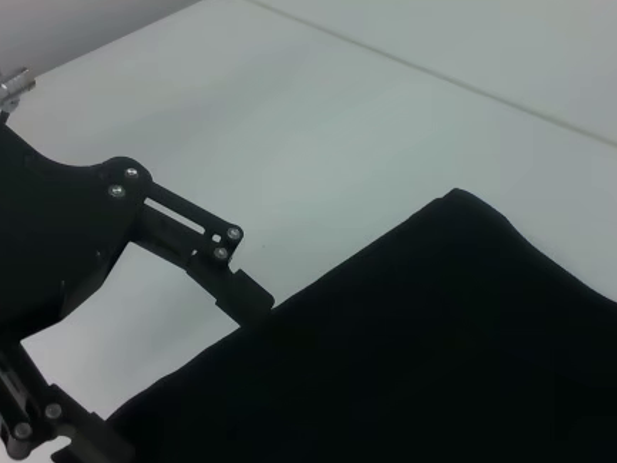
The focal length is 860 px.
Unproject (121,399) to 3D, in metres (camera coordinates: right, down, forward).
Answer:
(-0.088, 0.080, 0.411)

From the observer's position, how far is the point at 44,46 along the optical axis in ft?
2.68

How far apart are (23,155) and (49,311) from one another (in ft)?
0.18

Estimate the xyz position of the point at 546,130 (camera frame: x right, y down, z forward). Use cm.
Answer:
(13.8, -5.9, 50.1)

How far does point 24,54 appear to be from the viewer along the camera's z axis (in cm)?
81.2

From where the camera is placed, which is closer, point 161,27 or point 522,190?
point 522,190

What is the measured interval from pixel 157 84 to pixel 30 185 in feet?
1.35

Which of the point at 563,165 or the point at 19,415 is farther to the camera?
the point at 563,165

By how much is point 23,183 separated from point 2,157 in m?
0.01

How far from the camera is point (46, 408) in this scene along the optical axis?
0.27 meters

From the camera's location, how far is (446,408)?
355 mm

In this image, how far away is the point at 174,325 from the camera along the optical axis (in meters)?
0.44

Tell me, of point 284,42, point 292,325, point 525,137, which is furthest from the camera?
point 284,42

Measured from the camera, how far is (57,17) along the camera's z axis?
81.1 centimetres

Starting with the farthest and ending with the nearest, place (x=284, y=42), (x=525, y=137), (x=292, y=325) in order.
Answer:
1. (x=284, y=42)
2. (x=525, y=137)
3. (x=292, y=325)

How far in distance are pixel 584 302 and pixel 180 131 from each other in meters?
0.33

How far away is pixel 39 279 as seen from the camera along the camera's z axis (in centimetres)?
27.1

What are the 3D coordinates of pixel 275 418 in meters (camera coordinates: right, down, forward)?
(-0.014, 0.081, 0.373)

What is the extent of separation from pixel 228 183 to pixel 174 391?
177 mm

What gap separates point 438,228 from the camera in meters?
0.45

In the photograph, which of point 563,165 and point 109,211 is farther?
point 563,165

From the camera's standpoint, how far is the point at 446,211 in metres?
0.46

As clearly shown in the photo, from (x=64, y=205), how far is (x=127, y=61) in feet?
1.55
